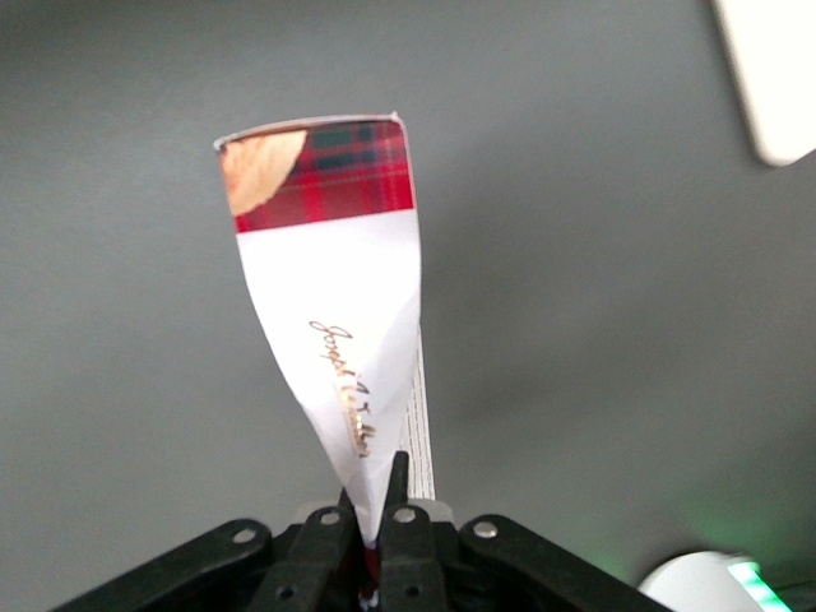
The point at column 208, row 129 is zero centimetres above the table.
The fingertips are thirty-one centimetres off the table.
